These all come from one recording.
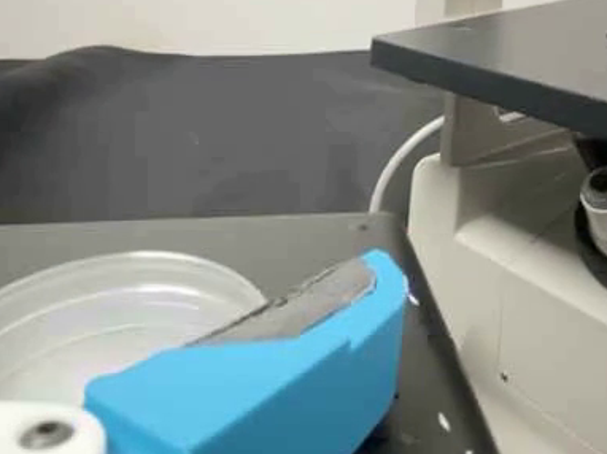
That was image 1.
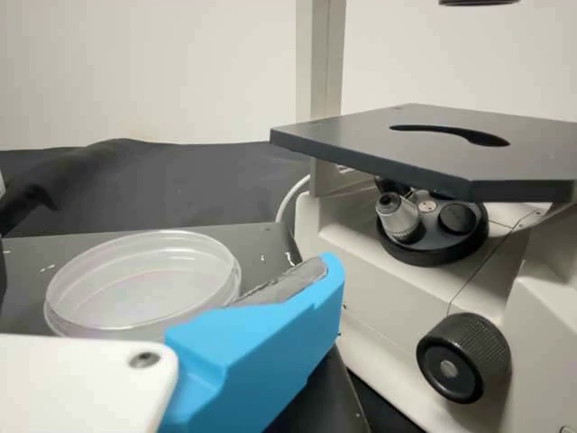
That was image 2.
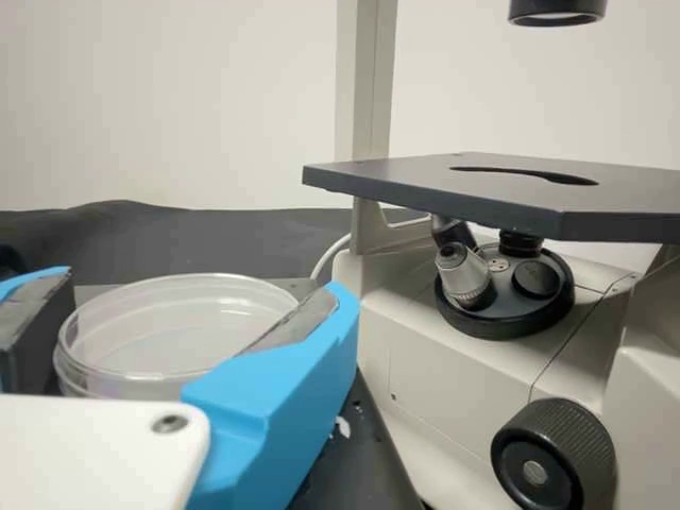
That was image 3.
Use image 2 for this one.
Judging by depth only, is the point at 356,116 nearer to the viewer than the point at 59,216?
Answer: Yes.
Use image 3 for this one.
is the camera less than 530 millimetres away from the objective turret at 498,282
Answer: Yes.
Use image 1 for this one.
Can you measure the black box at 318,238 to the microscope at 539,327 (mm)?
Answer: The real-world distance between the black box at 318,238 and the microscope at 539,327 is approximately 99 millimetres.
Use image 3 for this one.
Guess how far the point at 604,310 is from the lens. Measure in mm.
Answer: The point at 604,310 sits 224 millimetres from the camera.
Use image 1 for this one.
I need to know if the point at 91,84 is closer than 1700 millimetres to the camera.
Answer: Yes.
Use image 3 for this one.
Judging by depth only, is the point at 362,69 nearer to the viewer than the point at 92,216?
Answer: Yes.
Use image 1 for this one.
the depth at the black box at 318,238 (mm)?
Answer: The black box at 318,238 appears at a camera distance of 243 millimetres.
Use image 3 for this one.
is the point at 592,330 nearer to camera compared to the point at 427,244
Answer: Yes.
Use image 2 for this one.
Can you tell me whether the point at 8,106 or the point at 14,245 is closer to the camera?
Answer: Out of the point at 8,106 and the point at 14,245, closest to the camera is the point at 14,245.
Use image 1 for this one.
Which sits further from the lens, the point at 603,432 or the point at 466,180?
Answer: When the point at 466,180 and the point at 603,432 are compared by camera distance, the farther is the point at 466,180.
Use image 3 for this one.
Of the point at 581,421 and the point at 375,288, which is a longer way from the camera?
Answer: Looking at the point at 581,421 and the point at 375,288, the one further back is the point at 375,288.
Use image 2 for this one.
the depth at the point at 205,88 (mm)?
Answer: The distance between the camera and the point at 205,88 comes out to 967 millimetres.
